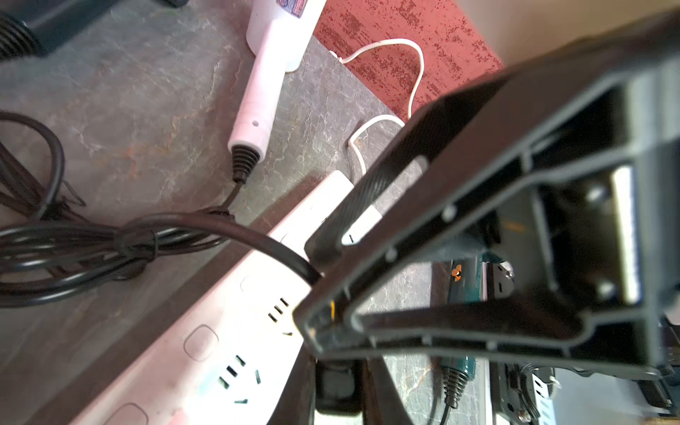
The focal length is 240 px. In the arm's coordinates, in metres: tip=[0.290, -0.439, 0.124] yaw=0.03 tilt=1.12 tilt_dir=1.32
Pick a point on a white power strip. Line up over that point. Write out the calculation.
White power strip: pixel (211, 375)
Where the gripper would land: (275, 357)
Offset right in the image ≈ -0.036 m
Offset up in the image ≈ -0.010 m
Image right, in the arm's axes = (cos(yaw), sin(yaw)) = (cos(0.03), sin(0.03)) = (1.000, 0.030)
Image up, in the arm's axes = (-sin(yaw), cos(yaw)) = (-0.030, 1.000)
Move = offset right · image right + offset up · image up = -0.036 · (1.000, 0.030) + (-0.010) · (-0.030, 1.000) = (-0.036, -0.011) m
Goal = tip + move = (0.290, -0.439) + (-0.036, -0.011) = (0.254, -0.450) m
Length of the move = √((-0.036)² + (-0.011)²) = 0.038 m
Lined up before the move (within 0.02 m)? 0.038 ≥ 0.02, so no
